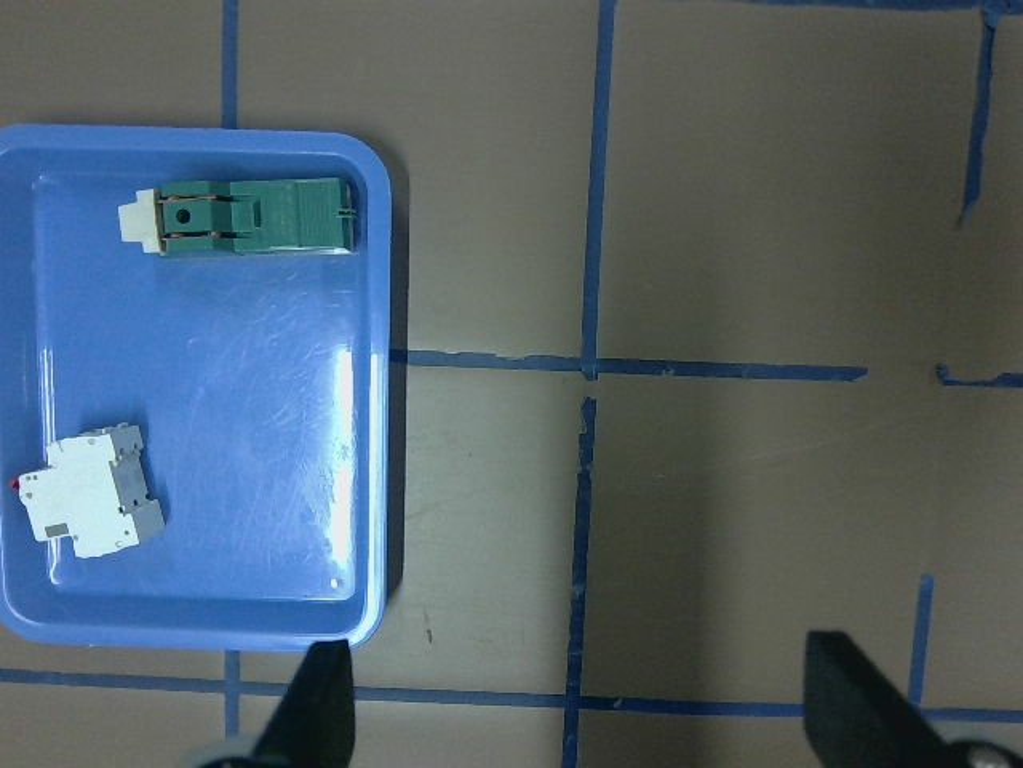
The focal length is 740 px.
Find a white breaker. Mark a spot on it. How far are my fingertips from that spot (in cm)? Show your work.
Where the fingertips would meet: at (573, 652), depth: about 16.0 cm
White breaker: at (90, 496), depth: about 47.2 cm
Forward = object depth - fingertip depth = 47.2 - 16.0 = 31.2 cm
Right of the fingertips: about -28.4 cm
Down from the fingertips: about 1.3 cm
Distance = sqrt(forward^2 + right^2 + down^2) = sqrt(31.2^2 + (-28.4)^2 + 1.3^2) = 42.2 cm
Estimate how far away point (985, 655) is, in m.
0.518
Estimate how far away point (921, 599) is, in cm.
51.3
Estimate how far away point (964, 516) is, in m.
0.506
